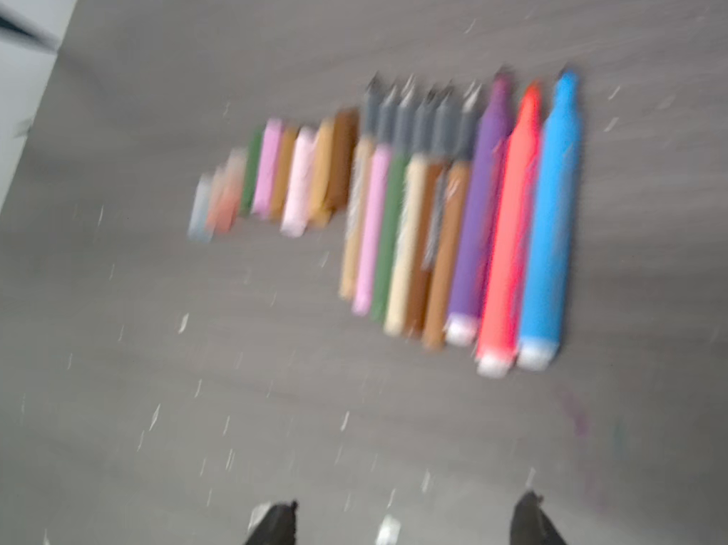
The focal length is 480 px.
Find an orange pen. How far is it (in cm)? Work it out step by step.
Location: (495, 351)
Opposite edges: (492, 377), (534, 81)
Apparent size = √((534 - 492)² + (377 - 81)²) = 299 px
Physical size ≈ 12.7 cm
Depth = focal length × physical size / apparent size = 480 × 12.7 / 299 = 20.4 cm
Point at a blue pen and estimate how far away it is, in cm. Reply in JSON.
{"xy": [557, 179], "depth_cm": 19.7}
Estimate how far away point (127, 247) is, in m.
0.388
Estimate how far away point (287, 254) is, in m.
0.288
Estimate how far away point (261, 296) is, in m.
0.290
